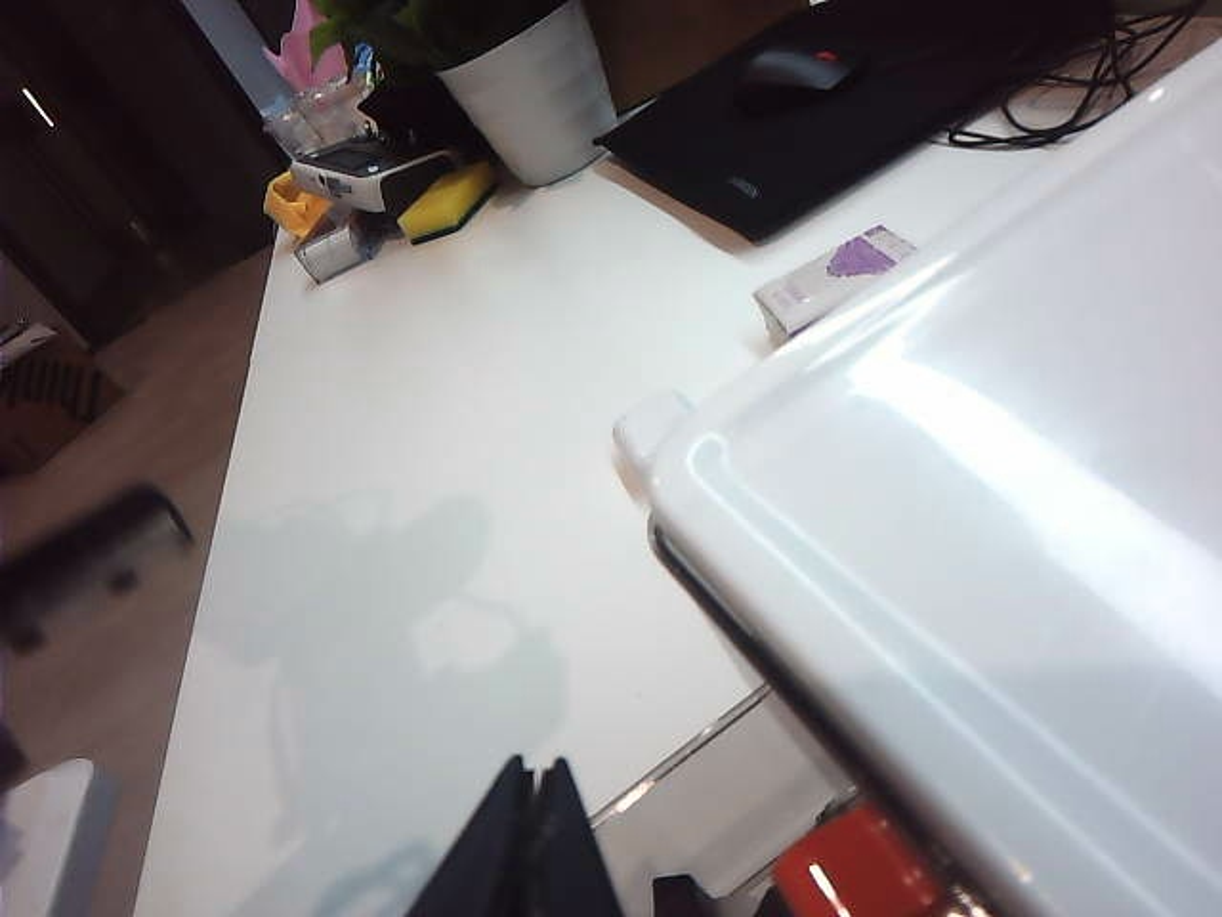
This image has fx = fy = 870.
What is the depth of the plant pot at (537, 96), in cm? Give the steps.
Actual size ≈ 13.3 cm
Opposite edges: (510, 40), (580, 167)
Apparent size = √((580 − 510)² + (167 − 40)²) = 145 px
Depth = focal length × actual size / apparent size = 870 × 13.3 / 145 = 79.8 cm
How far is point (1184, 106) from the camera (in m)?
0.15
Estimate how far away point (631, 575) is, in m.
0.37
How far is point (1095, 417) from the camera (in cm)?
10.8
